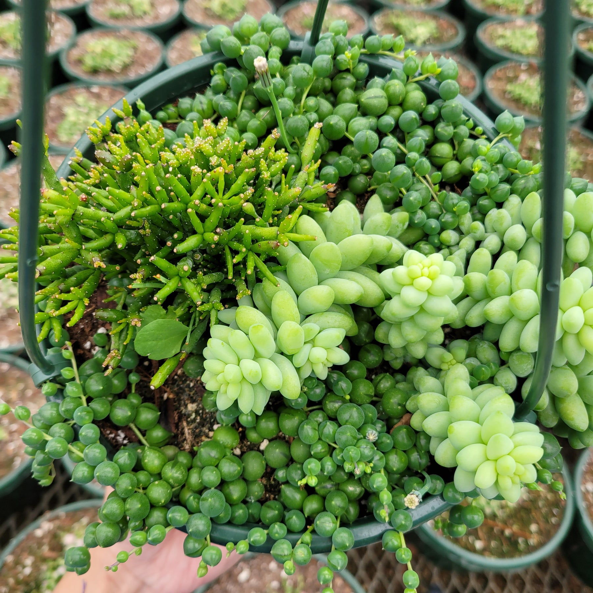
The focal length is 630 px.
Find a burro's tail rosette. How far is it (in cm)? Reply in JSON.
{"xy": [477, 434], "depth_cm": 25.4}
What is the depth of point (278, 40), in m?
0.317
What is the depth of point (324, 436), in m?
0.272
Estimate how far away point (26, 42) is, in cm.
20.1
